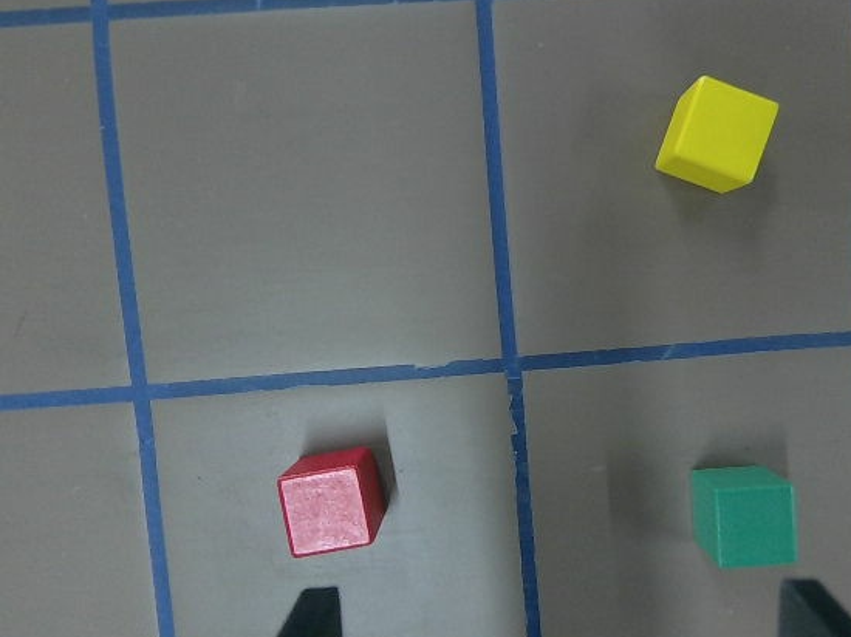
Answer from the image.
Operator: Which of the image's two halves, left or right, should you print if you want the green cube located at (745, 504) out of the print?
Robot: Left
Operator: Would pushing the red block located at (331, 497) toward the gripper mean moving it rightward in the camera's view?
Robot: Yes
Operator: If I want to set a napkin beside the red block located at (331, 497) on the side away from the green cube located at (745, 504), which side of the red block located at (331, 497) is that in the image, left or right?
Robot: Left
